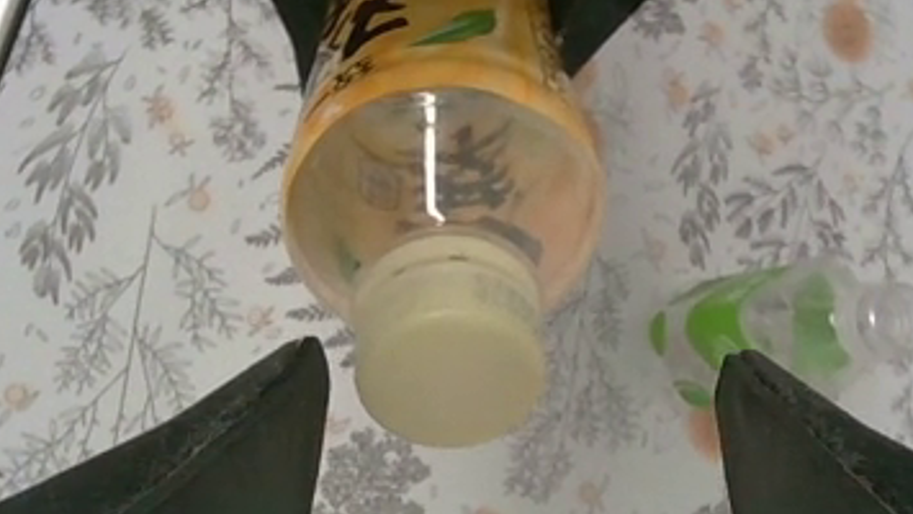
From the camera's view, the space between the pale yellow cap at 451,355 and the green-tinted bottle at 770,330 lies on which side of the green-tinted bottle at 770,330, right or left?
Left

If the green-tinted bottle at 770,330 must end up exactly halfway across the photo, which way does it travel, left or right?
Left

A robot reported the pale yellow cap at 451,355 as the less distant object compared with the green-tinted bottle at 770,330. Was that report accurate?
Yes

